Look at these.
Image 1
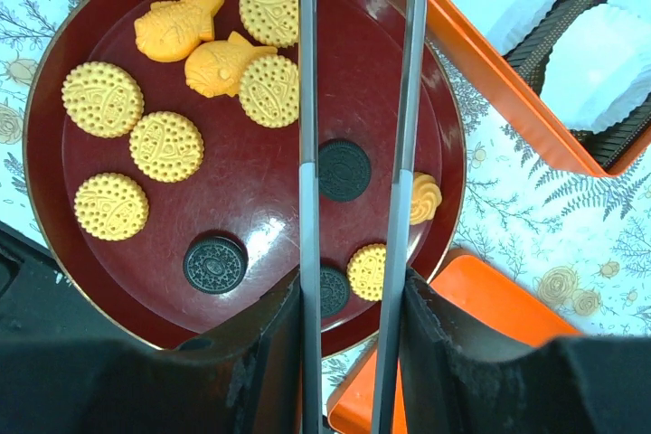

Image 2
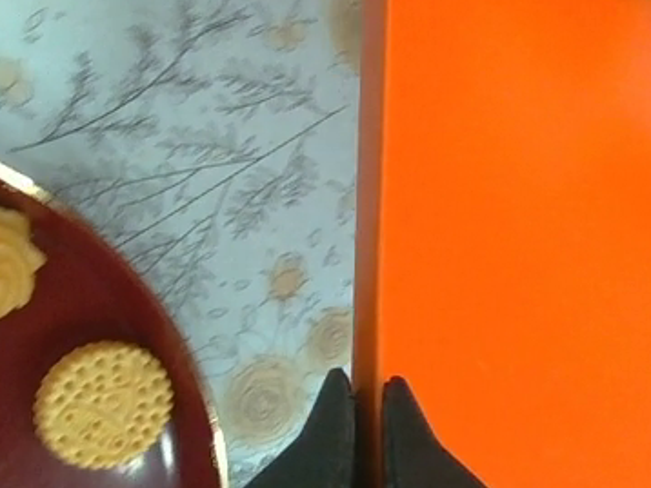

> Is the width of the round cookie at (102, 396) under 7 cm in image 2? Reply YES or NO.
YES.
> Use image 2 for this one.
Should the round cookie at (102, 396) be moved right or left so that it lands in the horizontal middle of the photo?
Right.
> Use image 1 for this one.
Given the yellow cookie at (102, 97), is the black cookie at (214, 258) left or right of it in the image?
Right.
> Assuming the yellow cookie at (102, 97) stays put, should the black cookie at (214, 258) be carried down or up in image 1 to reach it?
Up.
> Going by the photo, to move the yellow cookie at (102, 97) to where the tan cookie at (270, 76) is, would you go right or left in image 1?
Right.
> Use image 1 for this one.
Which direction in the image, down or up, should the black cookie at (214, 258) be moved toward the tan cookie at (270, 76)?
Up.
